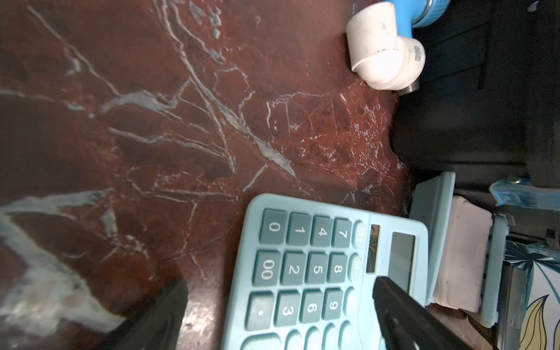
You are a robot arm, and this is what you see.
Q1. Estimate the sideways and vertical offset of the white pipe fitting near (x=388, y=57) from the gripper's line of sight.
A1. Right: 0.078 metres, up: 0.095 metres.

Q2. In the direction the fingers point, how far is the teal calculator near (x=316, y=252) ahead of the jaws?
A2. 0.029 metres.

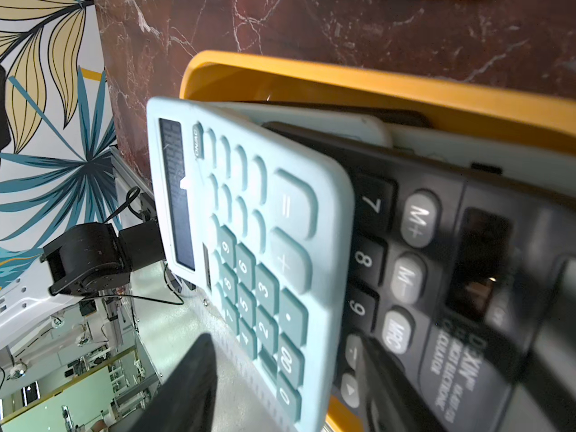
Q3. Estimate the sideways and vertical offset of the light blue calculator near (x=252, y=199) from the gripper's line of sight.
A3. Left: 0.013 metres, up: 0.028 metres.

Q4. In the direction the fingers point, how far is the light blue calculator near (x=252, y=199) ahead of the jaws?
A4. 0.041 metres.

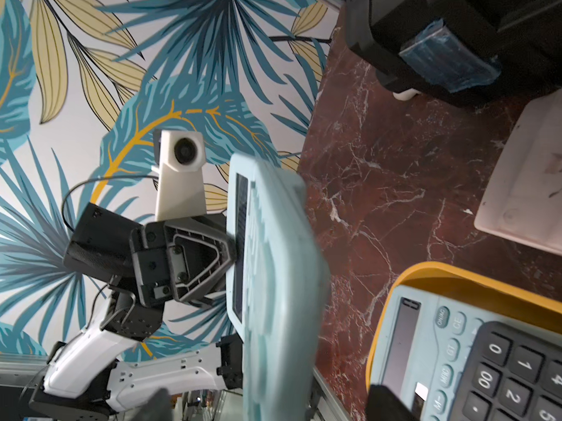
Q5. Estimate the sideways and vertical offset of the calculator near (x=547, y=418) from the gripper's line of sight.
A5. Right: 0.166 metres, down: 0.075 metres.

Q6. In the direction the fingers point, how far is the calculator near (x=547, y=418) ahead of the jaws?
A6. 0.044 metres.

